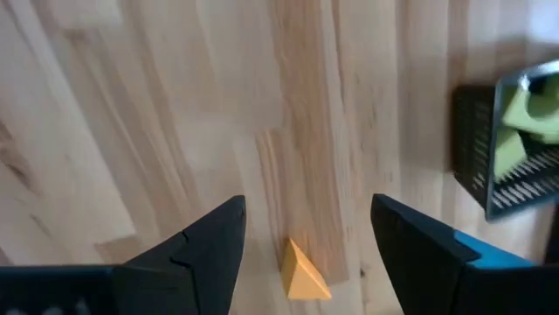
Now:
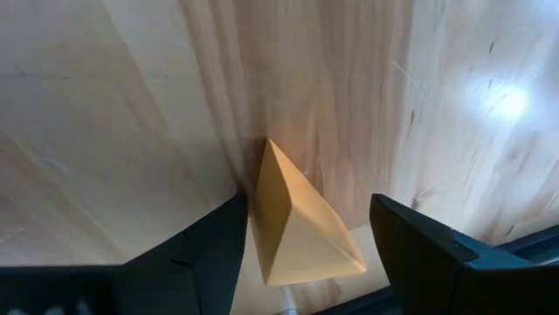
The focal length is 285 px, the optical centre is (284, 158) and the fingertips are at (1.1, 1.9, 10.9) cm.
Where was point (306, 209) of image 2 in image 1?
[304, 265]
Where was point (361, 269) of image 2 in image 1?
[329, 296]
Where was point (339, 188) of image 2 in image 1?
[320, 262]
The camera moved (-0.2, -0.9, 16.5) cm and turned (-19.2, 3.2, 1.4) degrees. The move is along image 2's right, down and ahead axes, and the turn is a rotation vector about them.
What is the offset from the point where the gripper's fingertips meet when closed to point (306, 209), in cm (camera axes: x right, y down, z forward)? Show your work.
Match in image 1: (304, 265)
Lens distortion: small
With the camera's turn undone = (304, 265) rotated by (19.2, -3.2, -1.4) degrees = (288, 164)
Parallax in y = 164 - 209 = -45 px
Pixels from centre = 164 - 158 = 6 px
Depth = (focal length · move down - pixels from centre · move ahead) / parallax = (285 · (-0.9) - 6 · 16.5) / (-45) = (-256.5 - 99) / (-45) = -355.5 / (-45) = 7.9 cm
Right of the camera = (x - centre x) · depth / focal length = (306 - 284) · 7.9 / 285 = 0.6 cm
Down from the camera = (y - centre y) · depth / focal length = (209 - 158) · 7.9 / 285 = 1.4 cm
From the fingertips = (right, down, depth) - fingertips = (0.6, 1.4, 7.9) - (1.1, 1.9, 10.9) = (-0.5, -0.5, -3.0) cm
If I closed now, would that point be between the fingertips? maybe
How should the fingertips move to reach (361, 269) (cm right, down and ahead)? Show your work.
Match in image 1: (329, 296)
Lens distortion: small
With the camera's turn undone = (329, 296) rotated by (19.2, -3.2, -1.4) degrees = (311, 190)
Parallax in y = 190 - 269 = -79 px
Pixels from centre = 190 - 158 = 32 px
Depth = (focal length · move down - pixels from centre · move ahead) / parallax = (285 · (-0.9) - 32 · 16.5) / (-79) = (-256.5 - 528) / (-79) = -784.5 / (-79) = 9.9 cm
Right of the camera = (x - centre x) · depth / focal length = (361 - 284) · 9.9 / 285 = 2.7 cm
Down from the camera = (y - centre y) · depth / focal length = (269 - 158) · 9.9 / 285 = 3.9 cm
From the fingertips = (right, down, depth) - fingertips = (2.7, 3.9, 9.9) - (1.1, 1.9, 10.9) = (1.6, 2.0, -1.0) cm
If I closed now, would that point be between the fingertips? maybe
